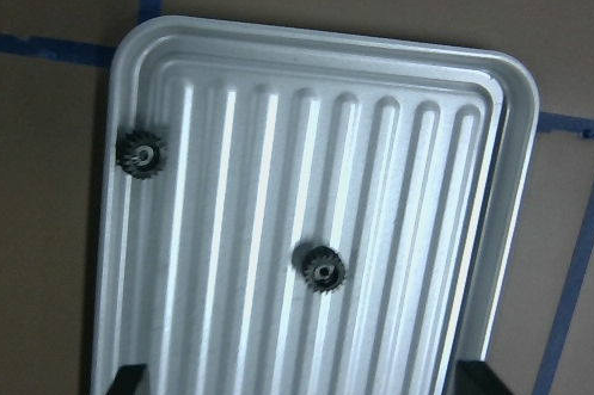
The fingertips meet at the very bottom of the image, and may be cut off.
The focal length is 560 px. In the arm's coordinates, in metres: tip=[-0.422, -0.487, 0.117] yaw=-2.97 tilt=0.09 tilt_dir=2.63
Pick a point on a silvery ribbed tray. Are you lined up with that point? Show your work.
Silvery ribbed tray: at (177, 55)
Spot straight below the gripper: (264, 252)
Error right in the image ≈ -0.039 m
Error up in the image ≈ 0.099 m
Image right, in the arm's axes = (cos(yaw), sin(yaw)) = (cos(-2.97), sin(-2.97)) = (-0.985, -0.171)
Image up, in the arm's axes = (-sin(yaw), cos(yaw)) = (0.171, -0.985)
Move = error right × image right + error up × image up = -0.039 × (-0.985, -0.171) + 0.099 × (0.171, -0.985) = (0.055, -0.091) m
Goal = tip + move = (-0.422, -0.487) + (0.055, -0.091) = (-0.367, -0.578) m
Distance to move = √(0.055² + (-0.091)²) = 0.106 m
Lined up (within 0.02 m)? 0.106 ≥ 0.02, so no
